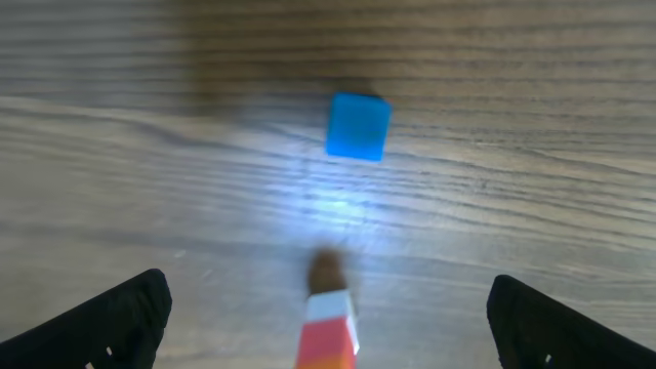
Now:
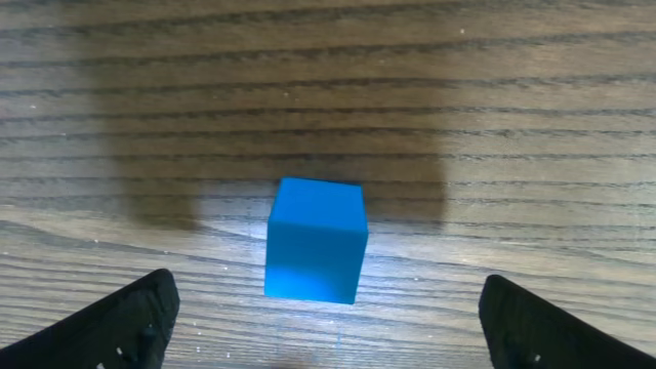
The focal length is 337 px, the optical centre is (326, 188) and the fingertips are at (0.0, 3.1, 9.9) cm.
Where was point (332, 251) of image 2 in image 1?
[368, 123]
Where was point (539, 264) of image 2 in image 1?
[503, 161]
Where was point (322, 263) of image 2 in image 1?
[362, 131]
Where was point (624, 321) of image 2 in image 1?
[565, 209]
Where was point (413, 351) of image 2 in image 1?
[418, 236]
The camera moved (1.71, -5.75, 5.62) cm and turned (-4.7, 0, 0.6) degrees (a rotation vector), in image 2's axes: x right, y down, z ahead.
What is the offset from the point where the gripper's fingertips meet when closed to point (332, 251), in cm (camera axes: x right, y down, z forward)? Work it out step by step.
Same point in image 1: (368, 123)
Lens distortion: small
Corrected for the turn = (368, 123) rotated by (4.7, 0, -0.6) degrees = (368, 93)
Shift in y = 93 - 251 = -158 px
Pixels from centre = 93 - 188 = -95 px
Depth = (focal length · move down - pixels from centre · move ahead) / shift = (337 · (-5.75) - (-95) · 5.62) / (-158) = (-1937.75 - (-533.9)) / (-158) = -1403.85 / (-158) = 8.9 cm
Right of the camera = (x - centre x) · depth / focal length = (332 - 326) · 8.9 / 337 = 0.2 cm
Down from the camera = (y - centre y) · depth / focal length = (251 - 188) · 8.9 / 337 = 1.7 cm
From the fingertips = (right, down, depth) - fingertips = (0.2, 1.7, 8.9) - (0.0, 3.1, 9.9) = (0.2, -1.4, -1.0) cm
Would closing now pinch that exact spot? maybe
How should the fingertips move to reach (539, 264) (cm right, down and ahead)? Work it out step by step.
Same point in image 1: (503, 161)
Lens distortion: small
Corrected for the turn = (503, 161) rotated by (4.7, 0, -0.6) degrees = (504, 131)
Shift in y = 131 - 264 = -133 px
Pixels from centre = 131 - 188 = -57 px
Depth = (focal length · move down - pixels from centre · move ahead) / shift = (337 · (-5.75) - (-57) · 5.62) / (-133) = (-1937.75 - (-320.34)) / (-133) = -1617.41 / (-133) = 12.2 cm
Right of the camera = (x - centre x) · depth / focal length = (539 - 326) · 12.2 / 337 = 7.7 cm
Down from the camera = (y - centre y) · depth / focal length = (264 - 188) · 12.2 / 337 = 2.8 cm
From the fingertips = (right, down, depth) - fingertips = (7.7, 2.8, 12.2) - (0.0, 3.1, 9.9) = (7.7, -0.3, 2.3) cm
Would closing now pinch that exact spot? no
